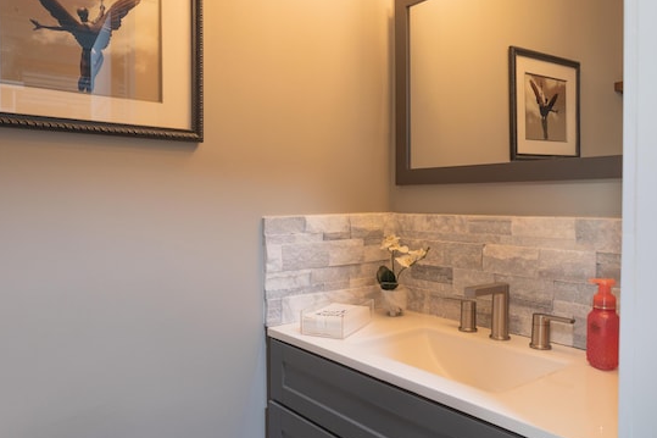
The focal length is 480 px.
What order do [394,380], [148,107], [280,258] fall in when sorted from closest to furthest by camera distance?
[394,380] < [148,107] < [280,258]

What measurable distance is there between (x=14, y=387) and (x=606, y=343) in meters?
1.45

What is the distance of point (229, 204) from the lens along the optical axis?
59.0 inches

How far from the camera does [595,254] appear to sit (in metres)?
1.30

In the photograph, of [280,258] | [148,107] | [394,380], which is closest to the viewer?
[394,380]

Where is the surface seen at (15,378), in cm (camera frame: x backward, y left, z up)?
(-116, 77, -39)

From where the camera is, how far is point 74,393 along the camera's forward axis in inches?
48.9

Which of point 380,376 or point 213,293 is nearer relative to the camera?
point 380,376

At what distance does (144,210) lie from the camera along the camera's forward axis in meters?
1.35

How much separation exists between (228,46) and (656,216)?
124cm

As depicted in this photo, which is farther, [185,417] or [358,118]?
[358,118]

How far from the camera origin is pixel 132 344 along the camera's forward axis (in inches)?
52.4

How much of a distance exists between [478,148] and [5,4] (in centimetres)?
139

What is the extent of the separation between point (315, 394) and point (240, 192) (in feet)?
2.14

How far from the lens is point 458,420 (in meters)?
1.00

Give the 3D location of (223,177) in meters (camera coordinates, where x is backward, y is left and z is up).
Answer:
(-1.49, 0.33, 0.13)

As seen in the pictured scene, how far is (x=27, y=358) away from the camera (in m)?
1.18

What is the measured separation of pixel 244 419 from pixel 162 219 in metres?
0.69

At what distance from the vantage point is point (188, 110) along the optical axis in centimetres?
140

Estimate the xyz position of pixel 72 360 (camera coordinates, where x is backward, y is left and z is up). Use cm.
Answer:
(-124, 67, -37)

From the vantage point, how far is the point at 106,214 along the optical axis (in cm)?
129

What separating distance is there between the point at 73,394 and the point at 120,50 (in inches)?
36.2
